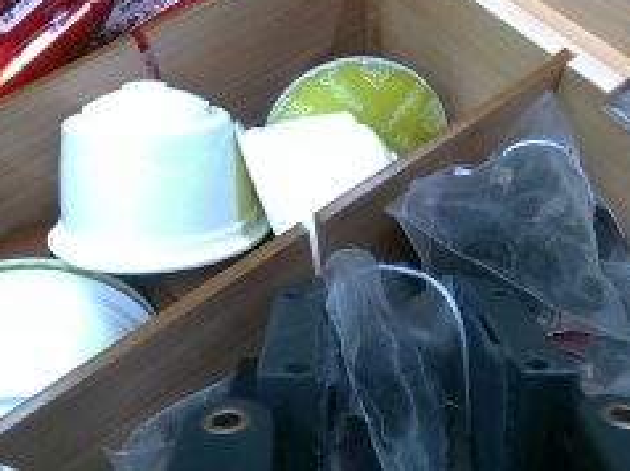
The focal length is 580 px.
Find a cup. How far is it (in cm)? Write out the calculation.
Pixel: (160, 205)
Edges: (147, 83), (161, 270)
Span in the image = √((161 - 147)² + (270 - 83)²) = 188 px
True span ≈ 4.2 cm
Depth = focal length · true span / span in the image = 580 · 4.2 / 188 = 13.0 cm
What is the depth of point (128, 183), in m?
0.121
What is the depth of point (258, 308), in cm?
11.1
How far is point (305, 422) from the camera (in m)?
0.072
